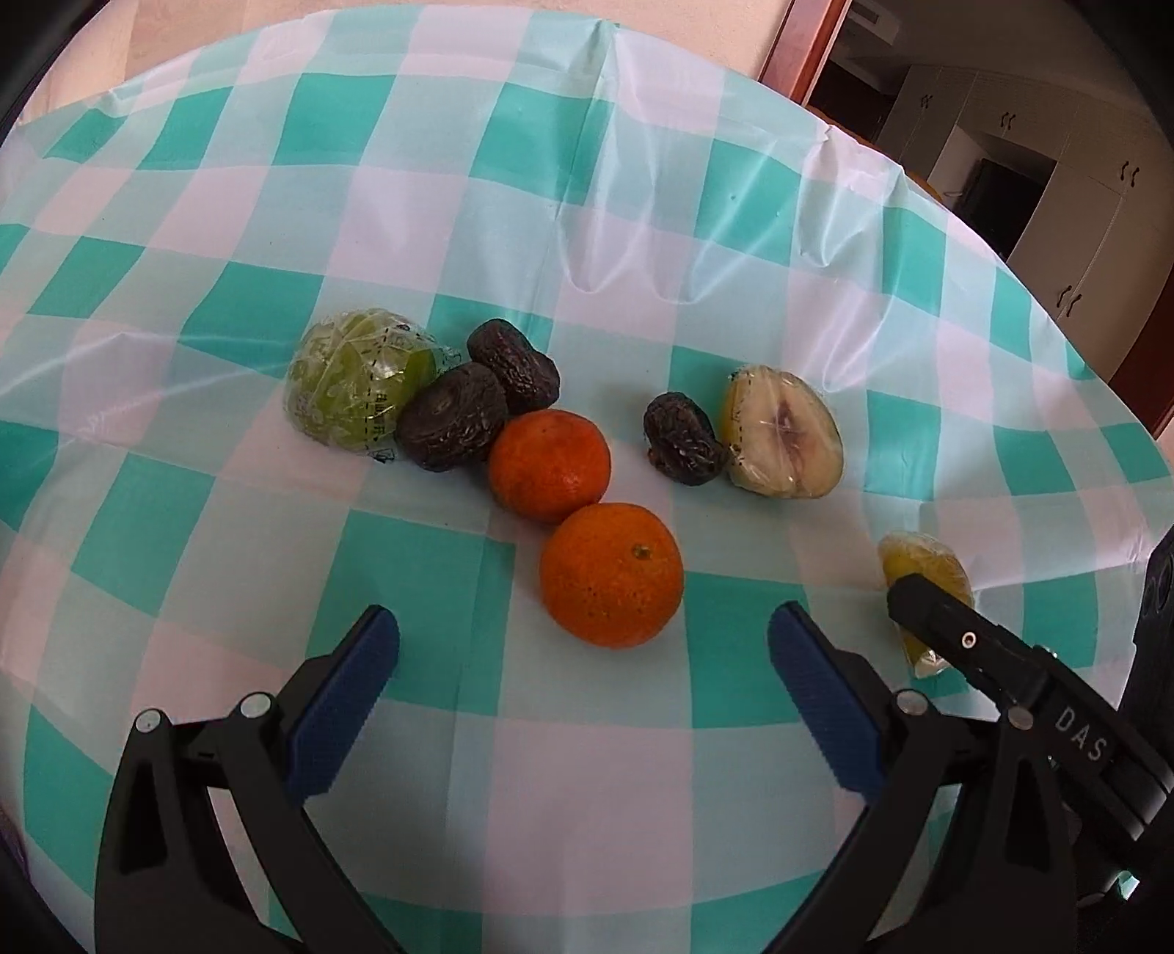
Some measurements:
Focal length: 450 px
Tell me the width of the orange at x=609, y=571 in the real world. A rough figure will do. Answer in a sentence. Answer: I'd estimate 40 millimeters.
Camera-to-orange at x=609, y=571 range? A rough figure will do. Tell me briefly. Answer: Approximately 116 millimeters.
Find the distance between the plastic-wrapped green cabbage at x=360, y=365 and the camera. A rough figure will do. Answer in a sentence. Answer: It's roughly 135 millimeters from the lens.
